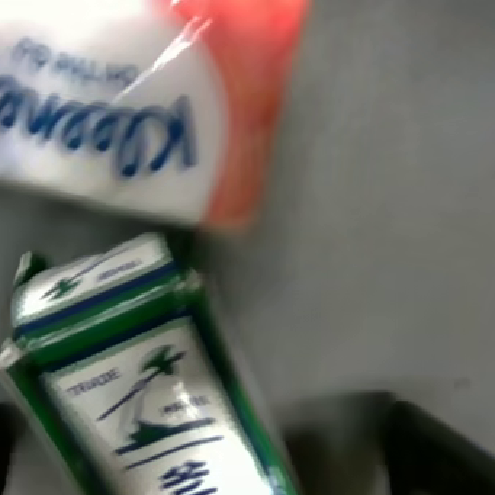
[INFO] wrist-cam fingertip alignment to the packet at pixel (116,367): 1.0 cm left / 3.1 cm up
